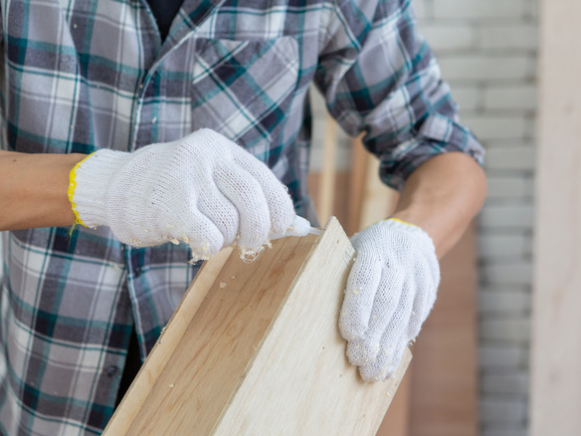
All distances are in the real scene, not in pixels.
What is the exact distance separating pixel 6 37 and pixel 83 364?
508mm

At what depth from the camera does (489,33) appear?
214cm

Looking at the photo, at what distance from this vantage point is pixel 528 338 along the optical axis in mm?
2302

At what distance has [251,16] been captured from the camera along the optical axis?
1013mm

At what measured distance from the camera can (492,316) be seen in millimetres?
2298

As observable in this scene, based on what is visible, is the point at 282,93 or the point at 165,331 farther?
the point at 282,93

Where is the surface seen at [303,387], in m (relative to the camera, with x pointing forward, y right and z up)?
(0.78, 0.02, -0.21)

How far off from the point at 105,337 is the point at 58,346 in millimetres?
81

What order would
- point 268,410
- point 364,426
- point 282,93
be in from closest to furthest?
point 268,410 < point 364,426 < point 282,93

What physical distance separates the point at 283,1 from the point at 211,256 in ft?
1.60

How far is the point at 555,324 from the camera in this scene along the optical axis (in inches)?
75.8

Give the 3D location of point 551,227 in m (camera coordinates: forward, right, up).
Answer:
(1.93, 0.79, -0.03)

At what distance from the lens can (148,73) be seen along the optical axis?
0.95 m

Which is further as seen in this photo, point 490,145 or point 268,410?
point 490,145

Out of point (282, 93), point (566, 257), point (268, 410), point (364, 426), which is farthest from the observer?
point (566, 257)

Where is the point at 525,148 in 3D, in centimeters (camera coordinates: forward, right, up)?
(220, 81, 24)

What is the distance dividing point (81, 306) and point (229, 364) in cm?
35

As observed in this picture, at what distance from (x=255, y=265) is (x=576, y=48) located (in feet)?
4.91

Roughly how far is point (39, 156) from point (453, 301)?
1.66 meters

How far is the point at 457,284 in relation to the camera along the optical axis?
2.16m

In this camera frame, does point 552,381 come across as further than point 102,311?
Yes

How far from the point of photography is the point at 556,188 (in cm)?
192

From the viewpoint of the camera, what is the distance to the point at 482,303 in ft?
7.54
